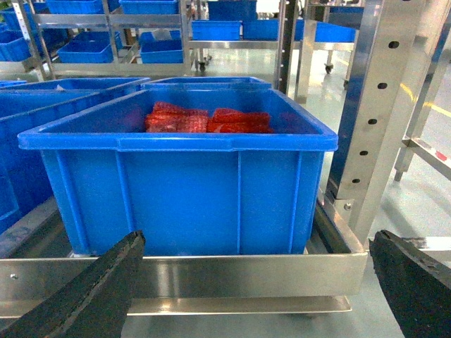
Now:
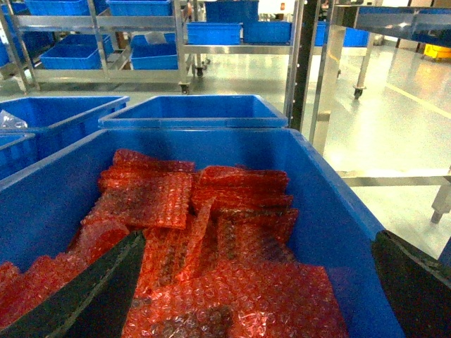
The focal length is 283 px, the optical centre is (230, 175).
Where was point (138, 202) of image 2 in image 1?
[174, 128]
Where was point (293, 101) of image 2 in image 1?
[280, 78]
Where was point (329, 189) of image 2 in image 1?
[287, 105]
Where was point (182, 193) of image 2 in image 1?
[202, 123]
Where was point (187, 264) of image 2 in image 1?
hidden
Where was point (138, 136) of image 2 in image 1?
[169, 94]
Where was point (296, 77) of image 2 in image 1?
[281, 59]
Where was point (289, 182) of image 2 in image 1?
[271, 119]
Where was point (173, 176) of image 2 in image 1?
[195, 116]
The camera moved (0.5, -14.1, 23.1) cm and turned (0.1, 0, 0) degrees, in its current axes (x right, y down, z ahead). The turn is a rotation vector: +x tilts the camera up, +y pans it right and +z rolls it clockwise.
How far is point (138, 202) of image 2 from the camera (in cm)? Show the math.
Same point in image 1: (174, 128)
Lens distortion: small
With the camera's turn undone = (174, 128) rotated by (-0.1, 0, 0) degrees = (174, 129)
Parallax in y = 129 - 202 = -73 px
Pixels from centre = 129 - 175 = -46 px
Depth = (focal length * move down - pixels from centre * move ahead) / parallax = (283 * (-14.1) - (-46) * 23.1) / (-73) = (-3990.3 - (-1062.6)) / (-73) = -2927.7 / (-73) = 40.1 cm
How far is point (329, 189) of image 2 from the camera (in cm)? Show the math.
Same point in image 1: (287, 105)
Lens distortion: small
With the camera's turn undone = (287, 105) rotated by (-0.1, 0, 0) degrees = (287, 106)
Parallax in y = 106 - 189 = -83 px
Pixels from centre = 106 - 175 = -69 px
Depth = (focal length * move down - pixels from centre * move ahead) / parallax = (283 * (-14.1) - (-69) * 23.1) / (-83) = (-3990.3 - (-1593.9)) / (-83) = -2396.4 / (-83) = 28.9 cm
